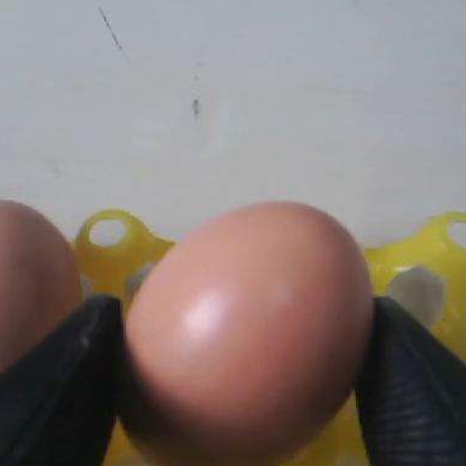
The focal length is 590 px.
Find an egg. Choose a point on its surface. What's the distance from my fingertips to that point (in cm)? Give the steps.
Where the fingertips would meet: pixel (243, 338), depth ≈ 12.0 cm
Egg: pixel (249, 324), depth ≈ 9.4 cm
Forward = object depth − fingertip depth = 9.4 − 12.0 = -2.6 cm
Right of the fingertips ≈ 0.1 cm
Down from the fingertips ≈ -0.9 cm
Total distance = √(forward² + right² + down²) = √((-2.6)² + 0.1² + (-0.9)²) = 2.8 cm
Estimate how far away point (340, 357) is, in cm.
9.8
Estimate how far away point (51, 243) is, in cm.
13.8
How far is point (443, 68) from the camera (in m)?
0.239
